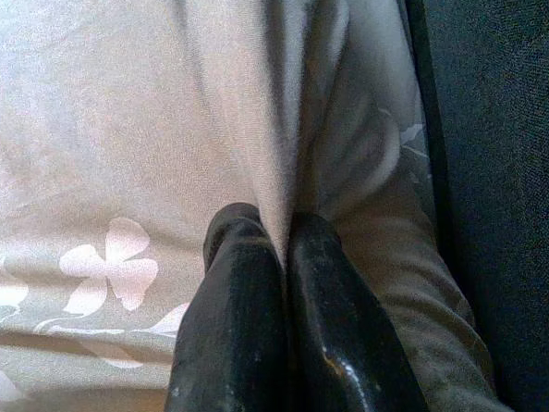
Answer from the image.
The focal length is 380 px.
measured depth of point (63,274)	13.1 cm
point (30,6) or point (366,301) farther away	point (30,6)
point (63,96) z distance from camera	13.3 cm
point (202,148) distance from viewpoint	11.7 cm
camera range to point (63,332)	12.6 cm
